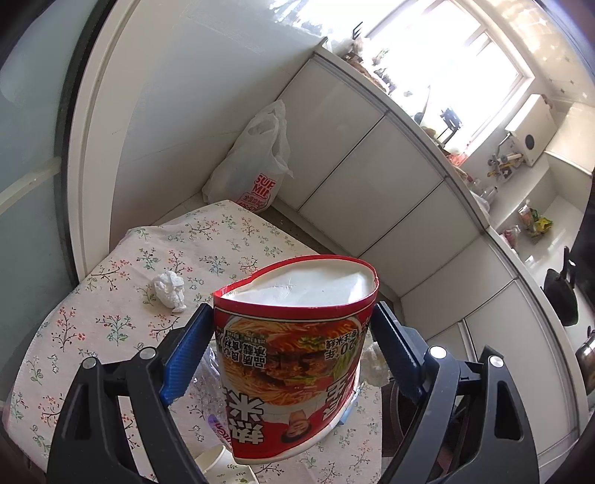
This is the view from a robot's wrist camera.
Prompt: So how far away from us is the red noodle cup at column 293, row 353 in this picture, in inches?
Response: 3.2 in

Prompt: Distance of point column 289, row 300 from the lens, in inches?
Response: 3.7 in

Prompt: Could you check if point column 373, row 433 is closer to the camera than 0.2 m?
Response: No

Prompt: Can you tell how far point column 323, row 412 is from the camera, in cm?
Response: 9.1 cm

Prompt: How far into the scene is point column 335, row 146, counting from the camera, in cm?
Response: 90.7 cm

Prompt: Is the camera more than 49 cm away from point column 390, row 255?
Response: Yes

